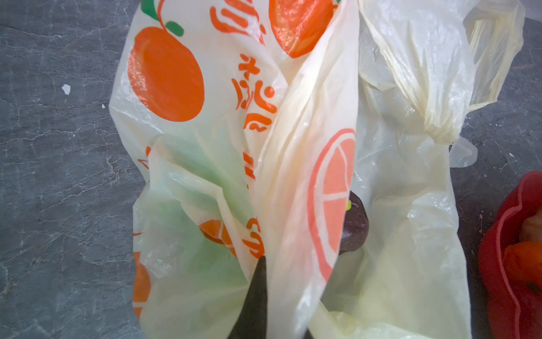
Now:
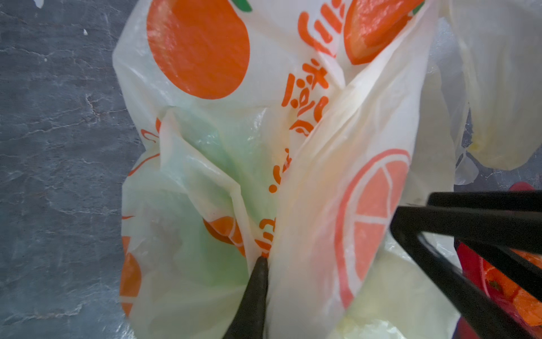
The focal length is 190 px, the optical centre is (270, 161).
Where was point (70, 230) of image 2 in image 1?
[101, 279]
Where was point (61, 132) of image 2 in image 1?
[89, 193]
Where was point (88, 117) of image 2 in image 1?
[109, 177]
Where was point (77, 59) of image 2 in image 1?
[98, 129]
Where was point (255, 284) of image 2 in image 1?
on the gripper
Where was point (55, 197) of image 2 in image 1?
[87, 251]
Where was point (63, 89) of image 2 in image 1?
[88, 156]
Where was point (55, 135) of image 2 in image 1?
[84, 197]
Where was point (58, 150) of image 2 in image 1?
[87, 209]
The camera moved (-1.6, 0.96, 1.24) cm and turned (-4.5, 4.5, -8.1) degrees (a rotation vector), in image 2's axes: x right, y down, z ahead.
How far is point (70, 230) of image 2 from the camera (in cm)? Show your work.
Same point in image 1: (101, 279)
Lens distortion: small, but non-square pixels can throw off triangulation
Estimated depth ≈ 12.3 cm
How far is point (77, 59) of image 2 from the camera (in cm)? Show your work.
Same point in image 1: (98, 129)
Lens distortion: small, but non-square pixels can throw off triangulation
Estimated depth ≈ 14.1 cm
